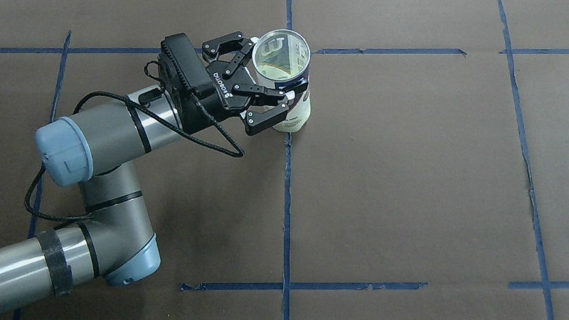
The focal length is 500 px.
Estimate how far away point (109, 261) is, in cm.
63.4
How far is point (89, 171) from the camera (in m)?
0.565
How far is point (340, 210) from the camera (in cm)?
79.5
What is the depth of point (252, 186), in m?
0.812
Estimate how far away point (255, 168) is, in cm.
82.3
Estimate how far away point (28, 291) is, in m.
0.579
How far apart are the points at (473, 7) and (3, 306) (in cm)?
86.5
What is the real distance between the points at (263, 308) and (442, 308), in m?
0.268
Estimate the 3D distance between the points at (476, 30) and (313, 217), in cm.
45.8
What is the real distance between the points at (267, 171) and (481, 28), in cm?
47.4
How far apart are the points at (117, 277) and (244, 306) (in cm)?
20.1
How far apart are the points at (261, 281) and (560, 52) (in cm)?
65.8
